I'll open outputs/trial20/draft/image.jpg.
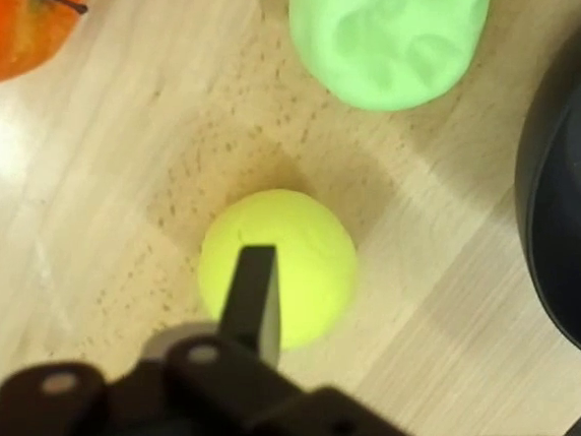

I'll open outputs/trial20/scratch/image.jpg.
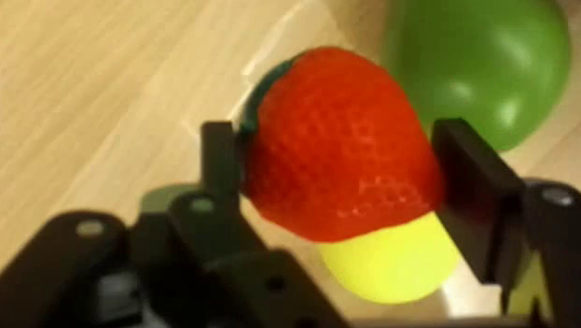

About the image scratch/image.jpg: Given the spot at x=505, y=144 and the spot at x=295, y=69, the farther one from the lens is the spot at x=505, y=144.
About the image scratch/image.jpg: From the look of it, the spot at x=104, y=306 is 110 millimeters from the camera.
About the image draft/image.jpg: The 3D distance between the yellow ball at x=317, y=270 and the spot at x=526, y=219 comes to 74 millimeters.
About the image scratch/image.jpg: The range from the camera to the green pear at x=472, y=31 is 221 millimeters.
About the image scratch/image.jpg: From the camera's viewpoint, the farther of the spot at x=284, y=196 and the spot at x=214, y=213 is the spot at x=284, y=196.
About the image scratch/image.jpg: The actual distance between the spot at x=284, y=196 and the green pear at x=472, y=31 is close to 105 millimeters.
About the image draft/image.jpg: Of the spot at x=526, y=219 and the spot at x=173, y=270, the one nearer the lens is the spot at x=526, y=219.
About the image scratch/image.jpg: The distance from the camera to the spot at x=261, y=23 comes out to 257 millimeters.
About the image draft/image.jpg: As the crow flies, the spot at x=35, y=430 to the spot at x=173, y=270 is 221 millimeters.
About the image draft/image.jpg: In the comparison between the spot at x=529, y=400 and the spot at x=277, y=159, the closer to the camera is the spot at x=277, y=159.
